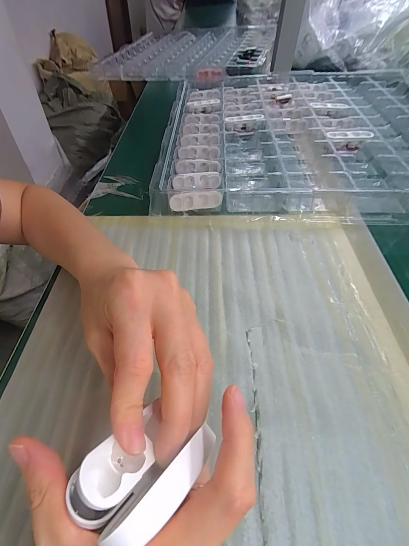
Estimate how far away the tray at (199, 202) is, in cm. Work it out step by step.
Edges: (169, 203), (222, 198)
True size ≈ 6.7 cm
Apparent size = √((222 - 169)² + (203 - 198)²) = 53 px
Focal length ≈ 280 px
Distance = focal length × true size / apparent size = 280 × 6.7 / 53 = 35.4 cm
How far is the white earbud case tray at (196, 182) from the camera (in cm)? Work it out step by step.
Edges: (171, 182), (221, 180)
True size ≈ 6.6 cm
Apparent size = √((221 - 171)² + (182 - 180)²) = 50 px
Distance = focal length × true size / apparent size = 280 × 6.6 / 50 = 37.0 cm
